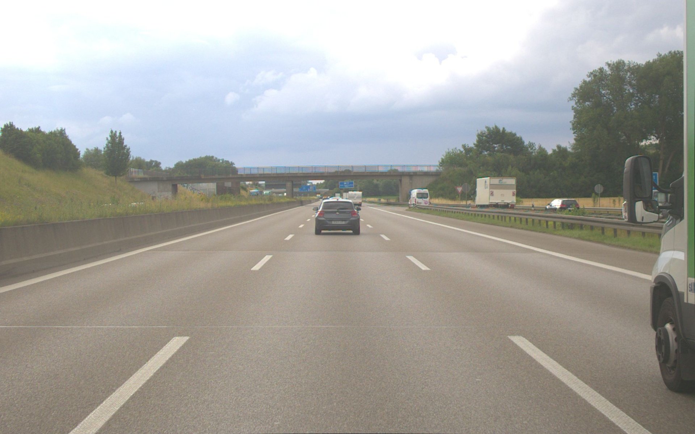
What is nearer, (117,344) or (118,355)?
(118,355)

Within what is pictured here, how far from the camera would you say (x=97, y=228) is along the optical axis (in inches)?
1186

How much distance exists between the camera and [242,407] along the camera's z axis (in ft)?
29.2

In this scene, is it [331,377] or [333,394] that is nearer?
[333,394]

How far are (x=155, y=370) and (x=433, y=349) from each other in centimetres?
297

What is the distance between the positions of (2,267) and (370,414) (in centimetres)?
1422

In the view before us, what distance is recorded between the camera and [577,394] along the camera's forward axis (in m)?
9.49

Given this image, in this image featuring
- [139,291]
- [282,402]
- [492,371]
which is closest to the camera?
[282,402]

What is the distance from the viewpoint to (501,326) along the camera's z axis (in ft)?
47.0

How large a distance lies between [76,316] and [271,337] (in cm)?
333

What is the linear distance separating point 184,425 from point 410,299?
9856 millimetres

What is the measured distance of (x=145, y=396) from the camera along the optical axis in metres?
9.29

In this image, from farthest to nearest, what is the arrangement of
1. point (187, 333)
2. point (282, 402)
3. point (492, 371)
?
point (187, 333) > point (492, 371) > point (282, 402)

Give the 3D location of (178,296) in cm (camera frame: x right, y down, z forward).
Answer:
(-245, 122, 1827)

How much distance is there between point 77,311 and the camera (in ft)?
52.1

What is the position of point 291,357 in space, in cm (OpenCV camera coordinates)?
(-50, 134, 1152)

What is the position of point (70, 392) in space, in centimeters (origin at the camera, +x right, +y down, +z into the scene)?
(-210, 137, 947)

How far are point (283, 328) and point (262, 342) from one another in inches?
52.8

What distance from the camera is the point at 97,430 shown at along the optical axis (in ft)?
25.8

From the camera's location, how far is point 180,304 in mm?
16761

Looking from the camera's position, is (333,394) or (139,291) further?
(139,291)

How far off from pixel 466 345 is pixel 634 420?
414 centimetres

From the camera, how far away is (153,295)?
18.2m
